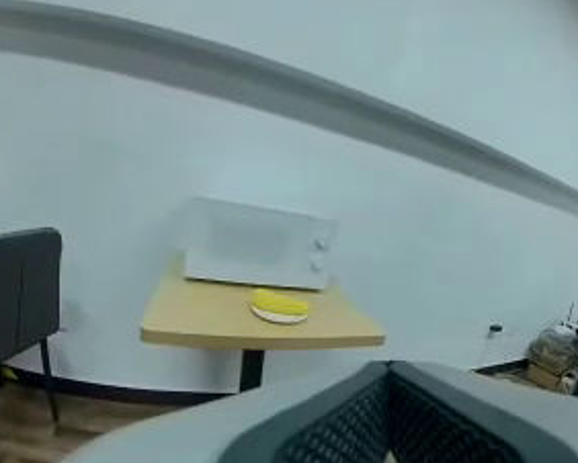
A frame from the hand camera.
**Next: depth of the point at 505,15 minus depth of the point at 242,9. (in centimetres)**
Roughly 17.9 centimeters farther from the camera.

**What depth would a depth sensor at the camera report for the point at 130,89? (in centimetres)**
About 113.4 centimeters.

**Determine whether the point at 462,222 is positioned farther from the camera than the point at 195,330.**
Yep.

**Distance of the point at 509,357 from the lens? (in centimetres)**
Estimated at 188.3 centimeters.

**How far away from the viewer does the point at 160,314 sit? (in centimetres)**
I'd say 75.3 centimeters.

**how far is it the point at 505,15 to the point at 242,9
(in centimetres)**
Close to 140.1 centimeters.

